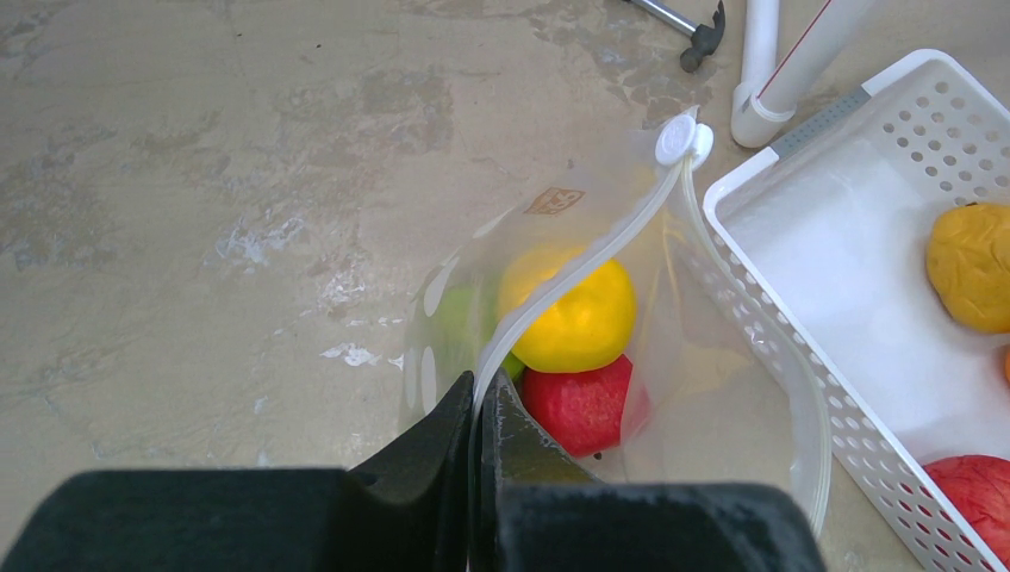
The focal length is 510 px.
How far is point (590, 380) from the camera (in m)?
0.29
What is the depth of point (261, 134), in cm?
40.9
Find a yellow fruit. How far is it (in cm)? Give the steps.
Location: (970, 241)
Opposite edges: (968, 206), (968, 325)
Size in pixels = 325 - 206 = 119 px
Real size ≈ 8.2 cm
Distance = focal length · real size / size in pixels = 510 · 8.2 / 119 = 35.1 cm
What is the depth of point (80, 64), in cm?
42.3
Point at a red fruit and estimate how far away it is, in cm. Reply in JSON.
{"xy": [973, 476], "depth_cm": 29.4}
